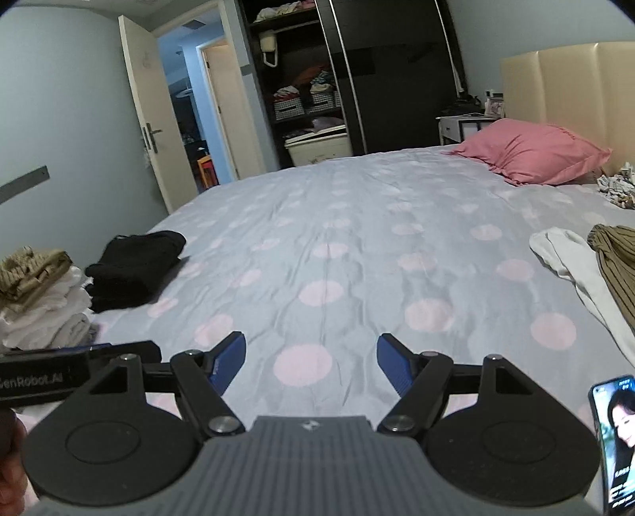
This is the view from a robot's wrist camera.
How far does the camera sit from the point at (330, 106)? Tell me briefly.
Depth: 233.8 centimetres.
How far does the camera sit from the point at (223, 270)? Tell me briefly.
About 63.1 centimetres.
What's the as-the-crow-flies distance from the point at (519, 336) to the point at (490, 377)? Tell me briefly.
That's roughly 30.7 centimetres.
